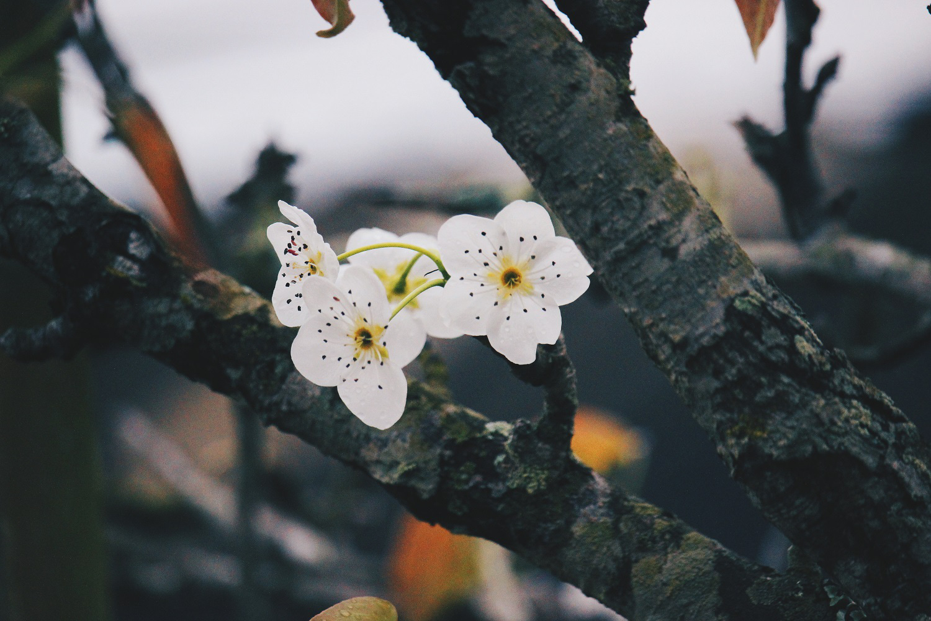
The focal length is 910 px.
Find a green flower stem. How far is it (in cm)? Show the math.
Pixel: (398, 245)
Endpoints: (336, 257), (442, 262)
Span in the image = √((442 − 336)² + (262 − 257)²) = 106 px
Real span ≈ 2.0 cm
Distance = focal length × real span / span in the image = 910 × 2.0 / 106 = 17.2 cm
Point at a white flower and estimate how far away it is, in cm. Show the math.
Pixel: (510, 279)
Endpoints: (478, 217), (534, 358)
Span in the image = √((534 − 478)² + (358 − 217)²) = 152 px
Real span ≈ 2.8 cm
Distance = focal length × real span / span in the image = 910 × 2.8 / 152 = 16.8 cm
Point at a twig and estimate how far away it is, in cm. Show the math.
Pixel: (554, 393)
Endpoints: (547, 345), (562, 453)
Span in the image = √((562 − 547)² + (453 − 345)²) = 109 px
Real span ≈ 2.1 cm
Distance = focal length × real span / span in the image = 910 × 2.1 / 109 = 17.5 cm
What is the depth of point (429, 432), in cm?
19.0
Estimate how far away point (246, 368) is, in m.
0.20
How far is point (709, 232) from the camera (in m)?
0.16
